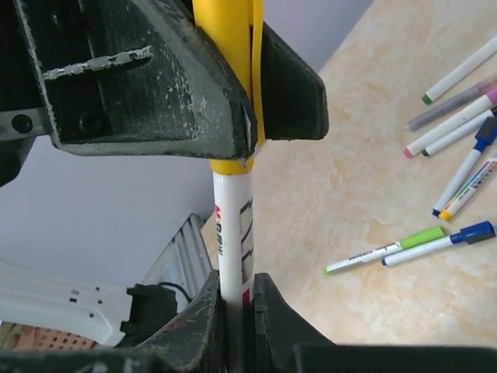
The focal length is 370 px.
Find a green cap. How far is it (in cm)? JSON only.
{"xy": [432, 234], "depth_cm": 34.6}
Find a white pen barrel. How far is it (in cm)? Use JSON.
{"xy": [491, 47], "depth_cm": 37.6}
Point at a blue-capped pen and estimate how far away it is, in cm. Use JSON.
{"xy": [493, 125], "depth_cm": 33.8}
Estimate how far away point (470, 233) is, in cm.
31.7
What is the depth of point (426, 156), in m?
0.395
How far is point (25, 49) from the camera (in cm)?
12.0
